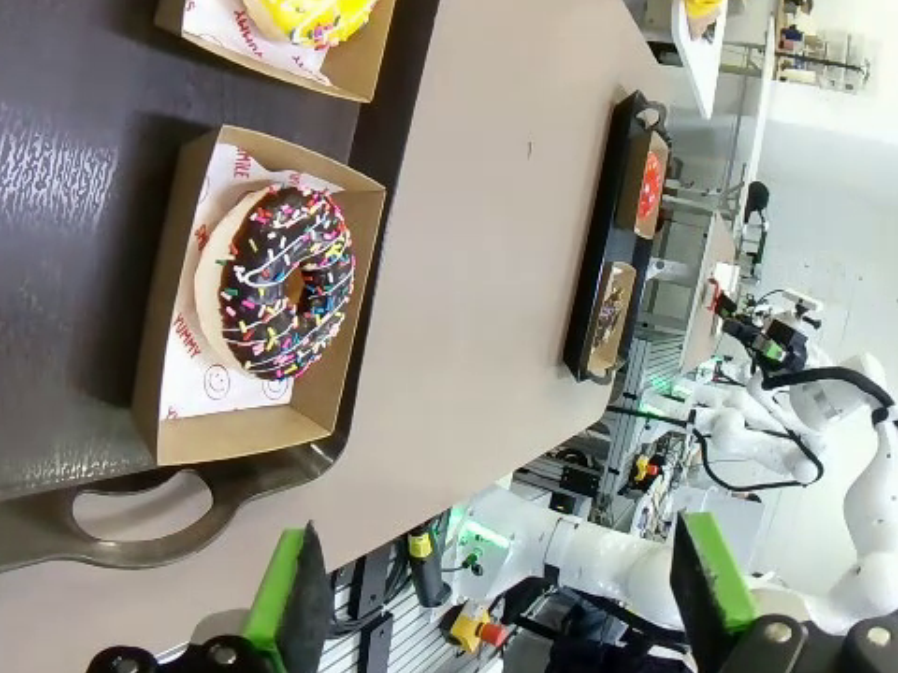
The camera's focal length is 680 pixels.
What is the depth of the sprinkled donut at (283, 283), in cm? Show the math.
True size ~ 8.9 cm
Edge pixels: (259, 378), (288, 188)
Size in pixels = sqrt((288 - 259)**2 + (378 - 188)**2) = 192 px
Distance from the camera = focal length * true size / size in pixels = 680 * 8.9 / 192 = 31.5 cm
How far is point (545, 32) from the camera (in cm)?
58.6
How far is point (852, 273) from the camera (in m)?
4.262
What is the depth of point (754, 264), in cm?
458.9
